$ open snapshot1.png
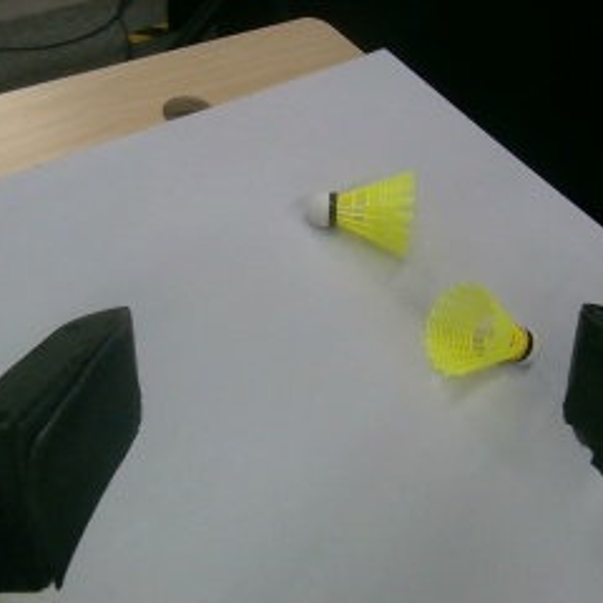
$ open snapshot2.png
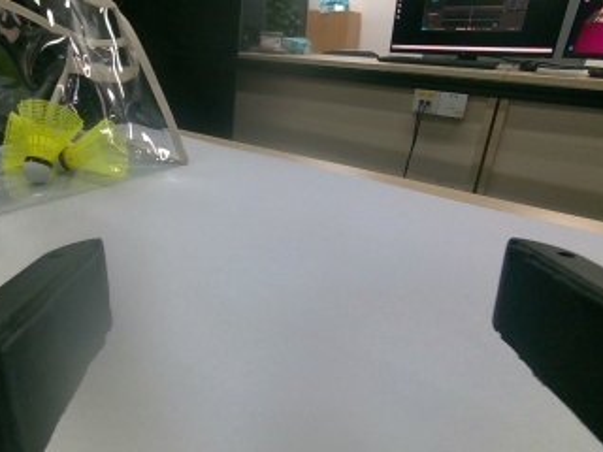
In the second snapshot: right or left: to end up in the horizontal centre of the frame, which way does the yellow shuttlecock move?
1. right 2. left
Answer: 1.
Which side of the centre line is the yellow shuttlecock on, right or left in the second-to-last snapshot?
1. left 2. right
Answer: 2.
